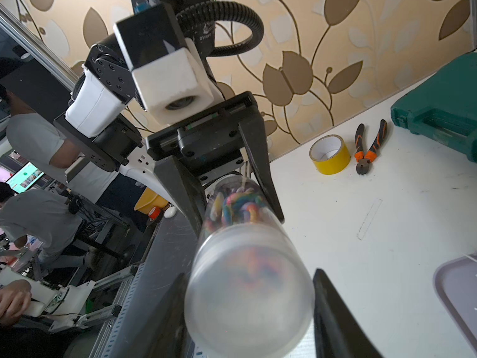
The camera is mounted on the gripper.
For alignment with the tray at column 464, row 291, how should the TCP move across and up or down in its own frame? right: 284 millimetres, then down: 169 millimetres
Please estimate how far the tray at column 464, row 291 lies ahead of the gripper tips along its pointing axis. 114 millimetres
